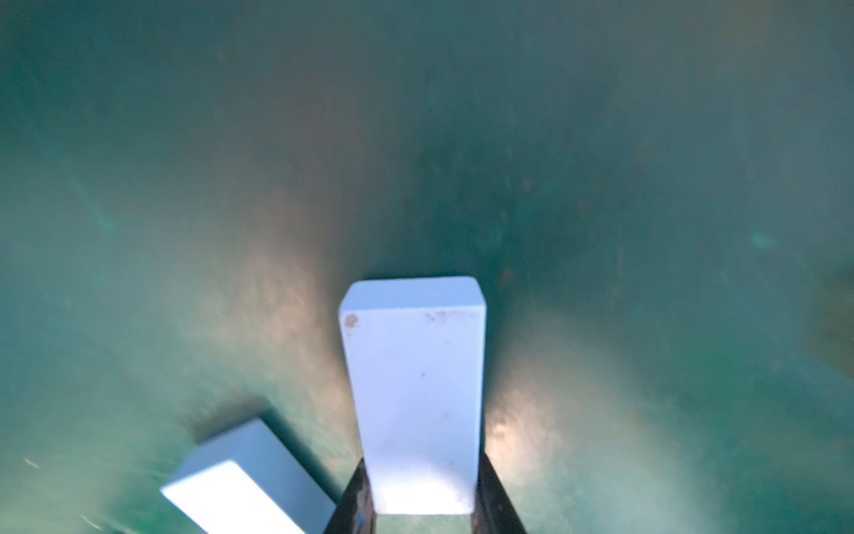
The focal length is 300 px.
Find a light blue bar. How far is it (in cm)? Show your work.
Location: (416, 379)
Opposite edges: (353, 397), (482, 395)
Size in pixels = sqrt((482 - 353)^2 + (397 - 395)^2) = 129 px
True size ≈ 2.8 cm
Distance = focal length * true size / size in pixels = 300 * 2.8 / 129 = 6.5 cm
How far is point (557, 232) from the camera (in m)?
0.065
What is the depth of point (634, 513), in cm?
9.9
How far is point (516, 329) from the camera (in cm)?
7.5
